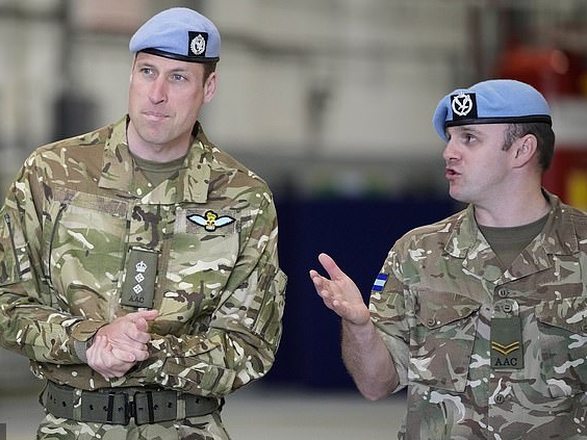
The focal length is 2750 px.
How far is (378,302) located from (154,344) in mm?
871

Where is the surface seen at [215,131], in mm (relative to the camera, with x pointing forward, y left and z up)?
(20734, 585, 667)

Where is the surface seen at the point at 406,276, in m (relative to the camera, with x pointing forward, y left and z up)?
(6.81, -0.28, -0.14)

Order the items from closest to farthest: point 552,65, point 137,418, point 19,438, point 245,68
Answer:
point 137,418 < point 19,438 < point 552,65 < point 245,68

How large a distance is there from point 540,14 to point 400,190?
1.81 m

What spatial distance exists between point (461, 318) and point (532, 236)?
0.29m

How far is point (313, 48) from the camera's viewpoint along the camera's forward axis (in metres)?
22.2

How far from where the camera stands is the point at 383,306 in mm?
6793

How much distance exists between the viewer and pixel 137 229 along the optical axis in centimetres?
643

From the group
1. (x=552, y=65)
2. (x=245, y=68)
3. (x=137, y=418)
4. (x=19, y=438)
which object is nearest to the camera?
(x=137, y=418)

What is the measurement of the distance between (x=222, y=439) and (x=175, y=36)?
942 mm

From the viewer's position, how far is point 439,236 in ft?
22.7

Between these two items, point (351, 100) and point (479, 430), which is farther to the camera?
point (351, 100)

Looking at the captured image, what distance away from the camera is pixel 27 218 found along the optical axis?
631 centimetres

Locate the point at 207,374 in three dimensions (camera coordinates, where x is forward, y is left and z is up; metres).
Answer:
(6.16, 0.19, -0.35)

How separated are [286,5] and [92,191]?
50.4 ft

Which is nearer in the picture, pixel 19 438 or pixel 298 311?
pixel 19 438

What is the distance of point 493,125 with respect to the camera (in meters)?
6.79

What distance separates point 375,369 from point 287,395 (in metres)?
12.8

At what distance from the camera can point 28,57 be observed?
19.4 meters

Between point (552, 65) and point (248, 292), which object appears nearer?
point (248, 292)

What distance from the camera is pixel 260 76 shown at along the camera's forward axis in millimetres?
21547

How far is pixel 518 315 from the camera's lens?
661 cm
